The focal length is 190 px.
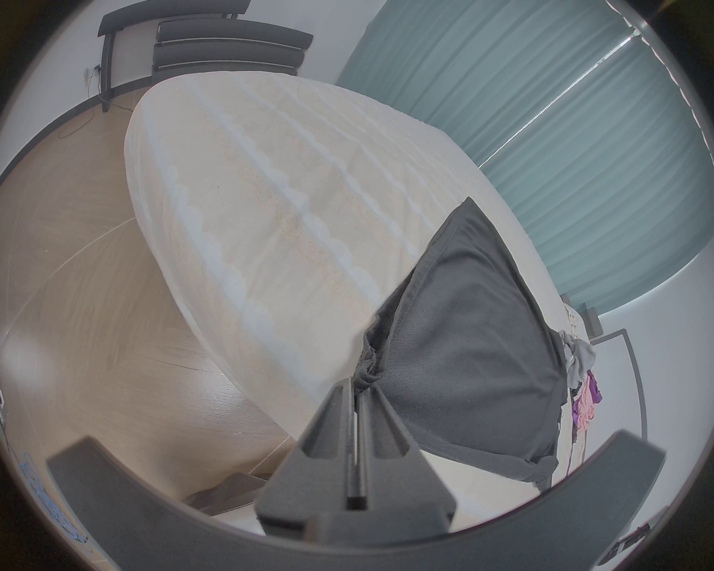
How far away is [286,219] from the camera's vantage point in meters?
0.136

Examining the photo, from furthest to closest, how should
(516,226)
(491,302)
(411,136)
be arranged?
1. (516,226)
2. (411,136)
3. (491,302)

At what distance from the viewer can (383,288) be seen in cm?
15.7

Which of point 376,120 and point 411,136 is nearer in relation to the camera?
point 376,120

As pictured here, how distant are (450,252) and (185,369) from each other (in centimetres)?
59.4

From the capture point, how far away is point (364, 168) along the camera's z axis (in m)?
0.219

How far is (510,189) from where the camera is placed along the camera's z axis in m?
1.118

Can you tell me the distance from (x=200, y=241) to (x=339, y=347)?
11.7cm

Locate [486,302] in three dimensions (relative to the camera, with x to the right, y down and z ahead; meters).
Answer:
(0.176, 0.023, 0.231)

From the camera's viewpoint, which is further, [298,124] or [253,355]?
[298,124]

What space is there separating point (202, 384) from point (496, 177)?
6.377ft

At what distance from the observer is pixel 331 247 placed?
0.147 m

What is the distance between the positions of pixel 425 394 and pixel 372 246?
0.131m

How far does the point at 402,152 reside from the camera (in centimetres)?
32.0

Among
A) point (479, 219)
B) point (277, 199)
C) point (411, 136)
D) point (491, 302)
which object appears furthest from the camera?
point (411, 136)

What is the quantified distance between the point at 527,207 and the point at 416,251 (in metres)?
1.612

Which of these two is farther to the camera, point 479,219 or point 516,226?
point 516,226

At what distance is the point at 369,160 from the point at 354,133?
0.077 meters

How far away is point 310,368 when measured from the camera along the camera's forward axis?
0.110 meters

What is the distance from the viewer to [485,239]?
1.039 ft

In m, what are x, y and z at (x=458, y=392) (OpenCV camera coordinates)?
(0.092, 0.096, 0.149)

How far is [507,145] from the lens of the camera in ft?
3.191

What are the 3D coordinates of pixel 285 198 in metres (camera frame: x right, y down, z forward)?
(-0.057, -0.070, 0.142)
